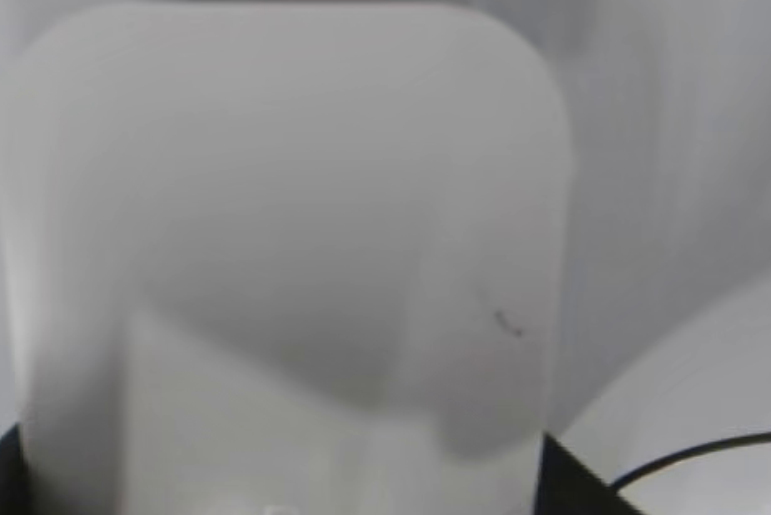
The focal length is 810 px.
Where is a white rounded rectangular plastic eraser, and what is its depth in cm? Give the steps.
Pixel: (283, 214)
Edges: (17, 361), (548, 361)
Apparent size = 548 − 17 = 531 px
Real size ≈ 6.2 cm
Distance = focal length × real size ÷ apparent size = 810 × 6.2 ÷ 531 = 9.5 cm
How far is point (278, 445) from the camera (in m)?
0.10
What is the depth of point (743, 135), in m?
0.11
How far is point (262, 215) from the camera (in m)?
0.09
